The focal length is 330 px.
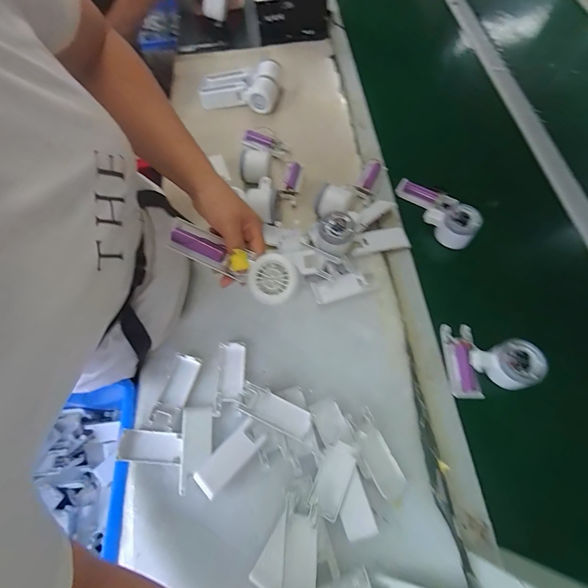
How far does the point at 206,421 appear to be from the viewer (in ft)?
1.482

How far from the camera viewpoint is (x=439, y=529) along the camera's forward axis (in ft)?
1.296

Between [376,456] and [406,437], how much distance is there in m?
0.049

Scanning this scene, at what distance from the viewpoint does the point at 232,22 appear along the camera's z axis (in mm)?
859

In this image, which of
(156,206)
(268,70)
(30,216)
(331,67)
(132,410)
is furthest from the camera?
(331,67)

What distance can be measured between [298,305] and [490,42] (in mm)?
893

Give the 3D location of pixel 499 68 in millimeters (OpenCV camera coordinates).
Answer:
(477, -524, 765)

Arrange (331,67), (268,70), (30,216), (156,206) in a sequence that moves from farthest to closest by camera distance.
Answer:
1. (331,67)
2. (268,70)
3. (156,206)
4. (30,216)

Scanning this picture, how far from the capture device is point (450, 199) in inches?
23.84

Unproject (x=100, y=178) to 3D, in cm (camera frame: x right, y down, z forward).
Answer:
(-14.0, -8.4, 23.9)

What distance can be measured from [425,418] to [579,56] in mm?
1000

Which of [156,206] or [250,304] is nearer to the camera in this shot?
[156,206]

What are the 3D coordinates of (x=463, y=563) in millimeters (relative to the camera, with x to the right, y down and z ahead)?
(193, 308, 376)

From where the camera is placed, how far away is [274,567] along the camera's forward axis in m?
0.380

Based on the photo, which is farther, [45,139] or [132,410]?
[132,410]

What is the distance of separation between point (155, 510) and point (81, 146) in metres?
0.416

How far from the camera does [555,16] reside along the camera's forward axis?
3.013 feet

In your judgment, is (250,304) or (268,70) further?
(268,70)

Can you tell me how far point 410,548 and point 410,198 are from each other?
1.776ft

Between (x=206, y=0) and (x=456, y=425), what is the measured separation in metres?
1.078

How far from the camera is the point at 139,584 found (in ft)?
0.988

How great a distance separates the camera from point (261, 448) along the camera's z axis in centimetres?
43.3

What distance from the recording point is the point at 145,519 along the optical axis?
40.6 centimetres
